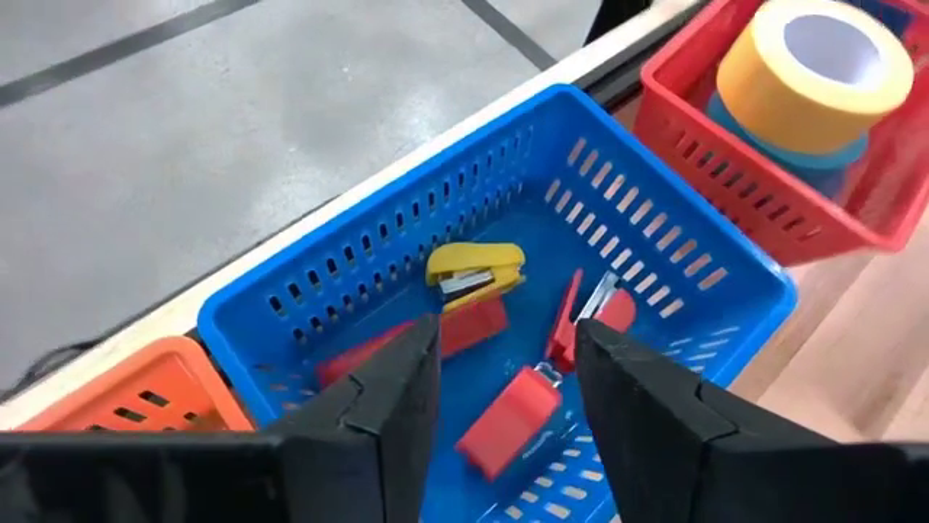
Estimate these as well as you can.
Aligning the fingers with the blue roll at (828, 167), as seen in the wrist camera, takes a vertical move of 3 centimetres up.
Compared with the jaws, the yellow roll at (806, 73) is off to the right.
In the left-right direction, the blue basket at (682, 254) is displaced from the claw by 7 centimetres right.
Measured in the wrist cam image, the yellow roll at (806, 73)'s vertical distance from the end effector's aim line is 6 centimetres up.
Seen from the wrist camera, the blue roll at (828, 167) is offset from the fingertips by 13 centimetres right.
Distance from the fingertips to the yellow stapler at (476, 272): 7 centimetres.
